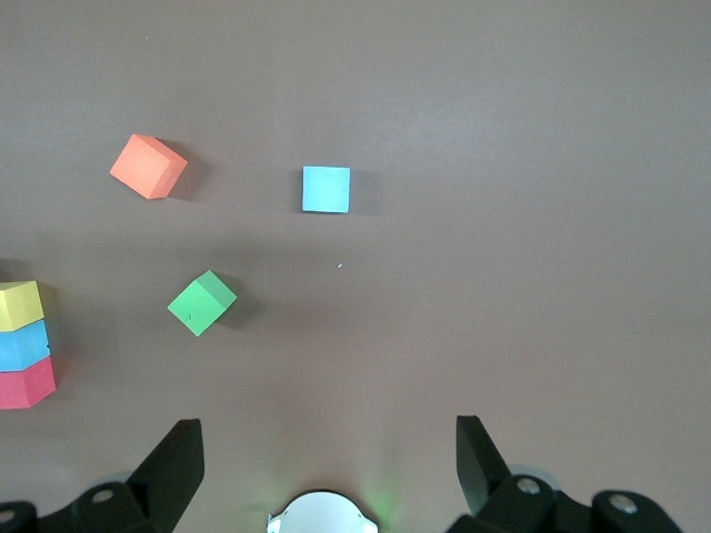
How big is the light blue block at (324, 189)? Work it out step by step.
Actual size ≈ 6.0 cm
Edge pixels: (303, 189), (349, 189)
Size in the image = 349 - 303 = 46 px
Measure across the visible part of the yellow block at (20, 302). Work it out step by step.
Actual size ≈ 6.5 cm
Edge pixels: (20, 282), (22, 327)
Size in the image = √((22 - 20)² + (327 - 282)²) = 45 px
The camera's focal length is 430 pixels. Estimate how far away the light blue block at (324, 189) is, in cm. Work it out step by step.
Depth = focal length × actual size / size in the image = 430 × 6.0 / 46 = 56.1 cm
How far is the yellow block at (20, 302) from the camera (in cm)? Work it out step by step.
Depth = focal length × actual size / size in the image = 430 × 6.5 / 45 = 62.1 cm
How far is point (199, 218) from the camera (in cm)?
63.5
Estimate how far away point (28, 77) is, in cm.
59.4
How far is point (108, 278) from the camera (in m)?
0.65
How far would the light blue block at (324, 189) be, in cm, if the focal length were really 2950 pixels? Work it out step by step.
Depth = focal length × actual size / size in the image = 2950 × 6.0 / 46 = 384.8 cm
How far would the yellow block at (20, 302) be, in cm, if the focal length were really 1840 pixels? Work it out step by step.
Depth = focal length × actual size / size in the image = 1840 × 6.5 / 45 = 265.8 cm
